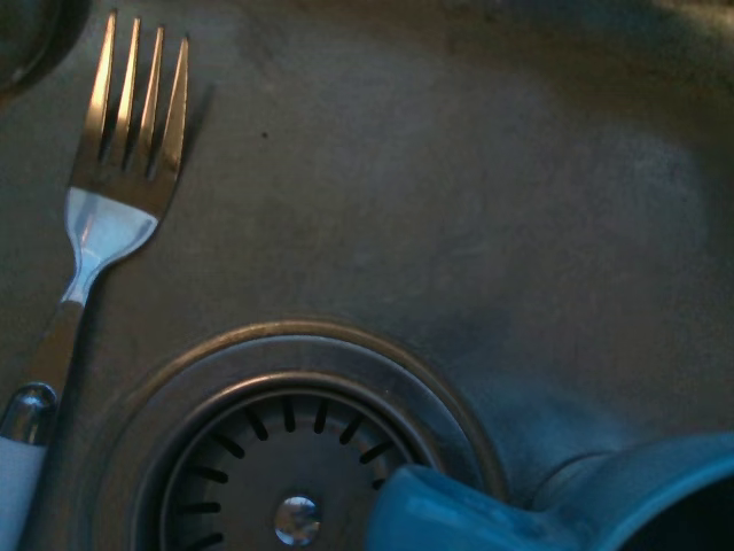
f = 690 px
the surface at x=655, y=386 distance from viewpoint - 20.0 centimetres
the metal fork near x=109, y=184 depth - 19.4 centimetres
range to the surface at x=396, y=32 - 20.4 centimetres
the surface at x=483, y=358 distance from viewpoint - 19.8 centimetres
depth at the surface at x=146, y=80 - 19.9 centimetres
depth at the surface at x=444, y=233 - 20.0 centimetres
